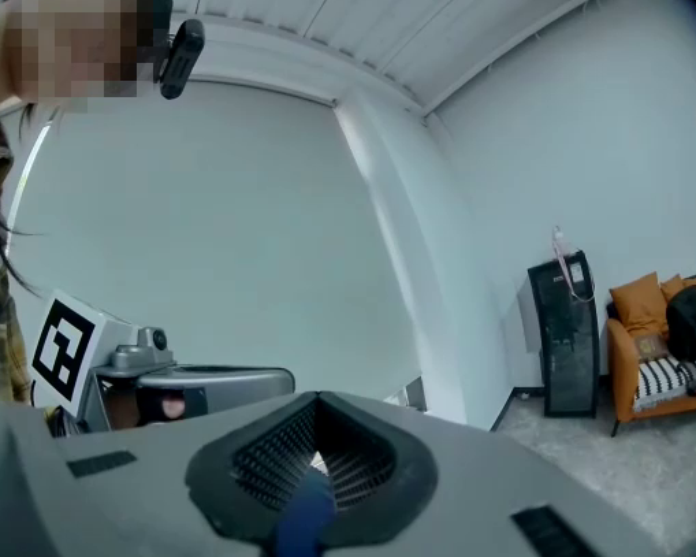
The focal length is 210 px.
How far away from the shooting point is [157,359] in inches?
4.64

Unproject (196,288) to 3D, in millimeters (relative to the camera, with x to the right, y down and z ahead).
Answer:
(-475, 27, 547)

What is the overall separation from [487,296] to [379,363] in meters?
1.015

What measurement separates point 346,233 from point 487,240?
1.303m

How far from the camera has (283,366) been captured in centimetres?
64.6

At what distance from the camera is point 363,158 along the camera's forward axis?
1.185 metres

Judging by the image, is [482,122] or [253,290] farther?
[482,122]

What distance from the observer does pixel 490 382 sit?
3.688ft

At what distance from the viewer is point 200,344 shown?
513 mm

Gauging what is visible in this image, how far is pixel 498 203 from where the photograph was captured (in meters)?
1.456

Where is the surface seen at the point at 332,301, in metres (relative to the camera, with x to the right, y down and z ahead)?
(-0.060, 0.095, 0.833)

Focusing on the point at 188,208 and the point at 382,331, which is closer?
the point at 188,208

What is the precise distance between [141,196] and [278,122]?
794 millimetres

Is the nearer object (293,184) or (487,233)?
(293,184)

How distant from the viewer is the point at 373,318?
0.938m

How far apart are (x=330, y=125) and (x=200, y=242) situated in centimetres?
114.0

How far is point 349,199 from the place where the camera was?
41.84 inches

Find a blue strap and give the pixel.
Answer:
(293,545)
